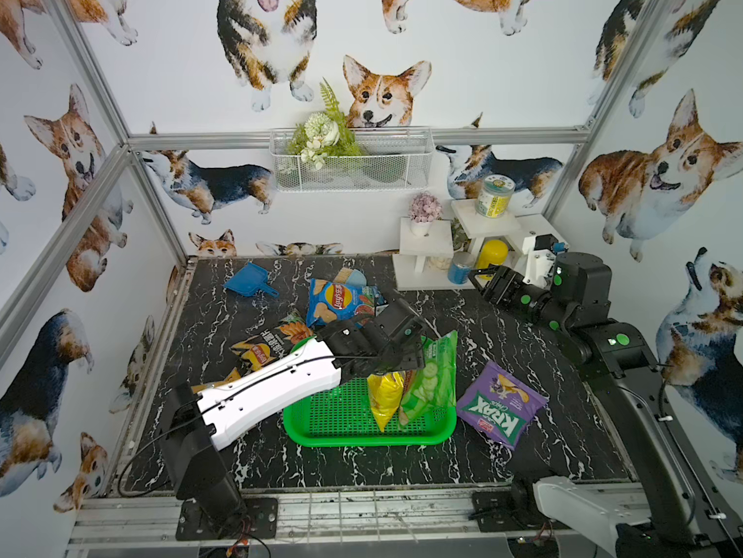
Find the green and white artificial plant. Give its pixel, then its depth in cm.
(325, 134), 79.2 cm
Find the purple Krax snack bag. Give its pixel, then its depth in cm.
(500, 405), 87.2 cm
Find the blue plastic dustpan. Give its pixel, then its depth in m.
(252, 279), 1.197 m
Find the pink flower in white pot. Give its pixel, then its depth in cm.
(424, 207), 99.8 cm
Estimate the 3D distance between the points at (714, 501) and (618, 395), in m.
0.125
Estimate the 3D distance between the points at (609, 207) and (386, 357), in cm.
76.8
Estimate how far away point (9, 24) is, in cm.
62.4
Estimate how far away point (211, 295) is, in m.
1.146
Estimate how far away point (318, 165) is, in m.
0.841
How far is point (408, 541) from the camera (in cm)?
73.4
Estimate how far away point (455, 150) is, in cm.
100.3
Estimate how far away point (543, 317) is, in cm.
55.9
